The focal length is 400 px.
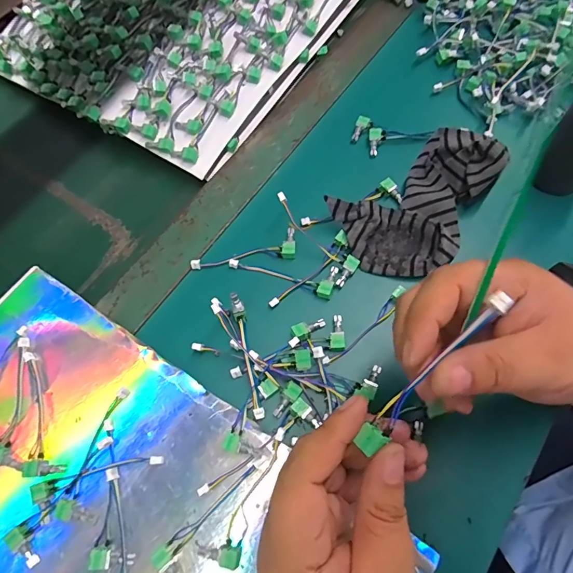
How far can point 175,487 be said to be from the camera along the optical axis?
0.920 feet

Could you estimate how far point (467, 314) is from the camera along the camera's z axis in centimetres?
18.6

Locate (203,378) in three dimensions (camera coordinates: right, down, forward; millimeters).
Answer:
(-64, 71, 308)

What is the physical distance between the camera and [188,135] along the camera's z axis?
40.7 centimetres

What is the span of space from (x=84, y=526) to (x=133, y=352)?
4.78 inches

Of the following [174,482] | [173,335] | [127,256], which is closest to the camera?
[174,482]

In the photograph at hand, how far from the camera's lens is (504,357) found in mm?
178

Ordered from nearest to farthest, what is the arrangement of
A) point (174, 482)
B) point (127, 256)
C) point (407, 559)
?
point (407, 559)
point (174, 482)
point (127, 256)

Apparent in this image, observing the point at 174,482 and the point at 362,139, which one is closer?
the point at 174,482

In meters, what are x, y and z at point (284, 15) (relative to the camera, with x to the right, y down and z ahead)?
(-0.003, -0.304, 0.449)

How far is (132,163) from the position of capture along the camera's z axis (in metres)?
0.42

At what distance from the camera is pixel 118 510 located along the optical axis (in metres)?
0.28

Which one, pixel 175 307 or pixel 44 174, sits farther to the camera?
pixel 44 174

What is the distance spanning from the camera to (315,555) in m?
0.16

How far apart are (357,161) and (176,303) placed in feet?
0.72

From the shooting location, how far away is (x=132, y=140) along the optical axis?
1.341ft

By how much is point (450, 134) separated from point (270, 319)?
0.800 feet

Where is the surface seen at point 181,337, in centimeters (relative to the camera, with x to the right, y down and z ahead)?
(-8.5, 4.1, 32.5)

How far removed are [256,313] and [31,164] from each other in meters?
0.32

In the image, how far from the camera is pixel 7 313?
338 mm

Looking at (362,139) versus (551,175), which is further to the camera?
(362,139)

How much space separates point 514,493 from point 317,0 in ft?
1.71

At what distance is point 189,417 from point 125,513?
7.4cm
